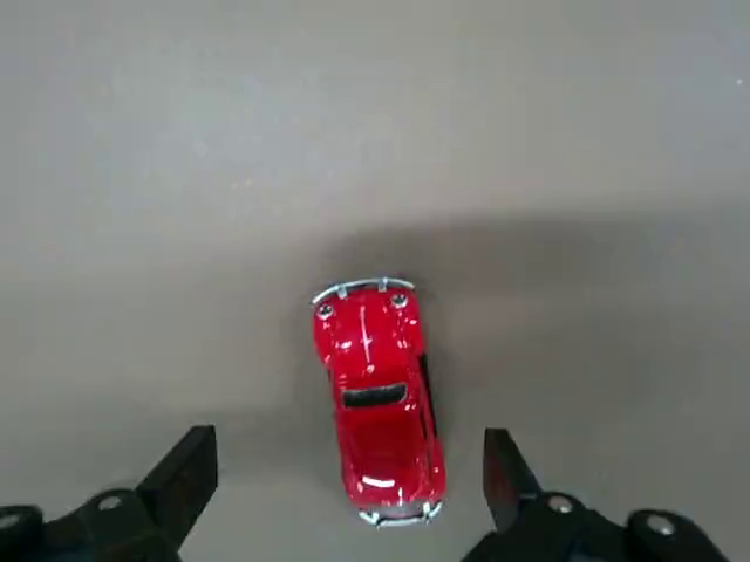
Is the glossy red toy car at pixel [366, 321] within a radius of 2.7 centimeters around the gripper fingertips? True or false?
False
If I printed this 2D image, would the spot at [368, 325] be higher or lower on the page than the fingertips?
Higher
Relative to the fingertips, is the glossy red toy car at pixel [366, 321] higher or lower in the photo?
Higher
